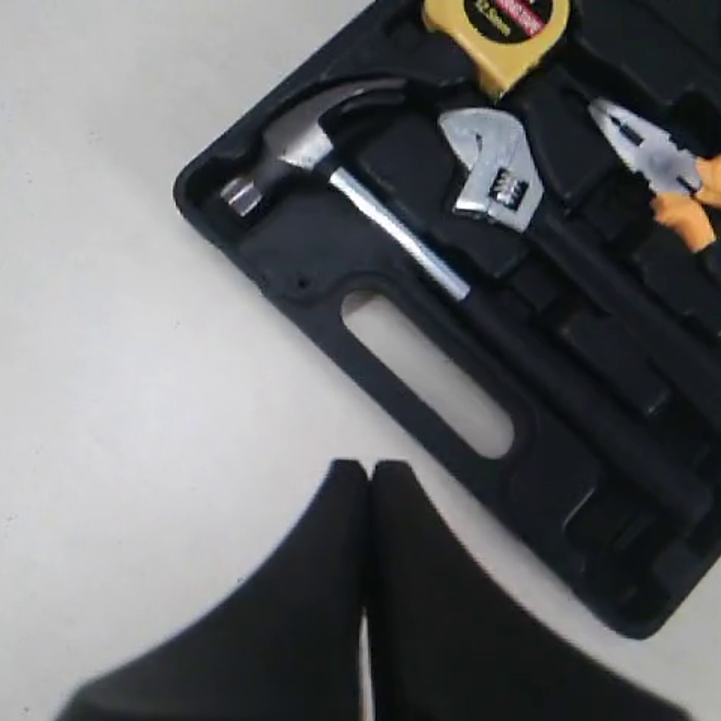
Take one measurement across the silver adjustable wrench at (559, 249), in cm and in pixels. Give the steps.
Real span ≈ 18.6 cm
Edge pixels: (443, 115), (720, 435)
Span in pixels = √((720 − 443)² + (435 − 115)²) = 423 px
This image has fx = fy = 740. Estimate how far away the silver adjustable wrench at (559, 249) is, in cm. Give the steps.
Depth = focal length × real span / span in pixels = 740 × 18.6 / 423 = 32.5 cm
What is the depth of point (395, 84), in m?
0.340
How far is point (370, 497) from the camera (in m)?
0.101
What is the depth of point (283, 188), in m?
0.325
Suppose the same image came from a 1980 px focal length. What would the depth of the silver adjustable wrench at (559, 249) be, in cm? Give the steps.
Depth = focal length × real span / span in pixels = 1980 × 18.6 / 423 = 87.1 cm
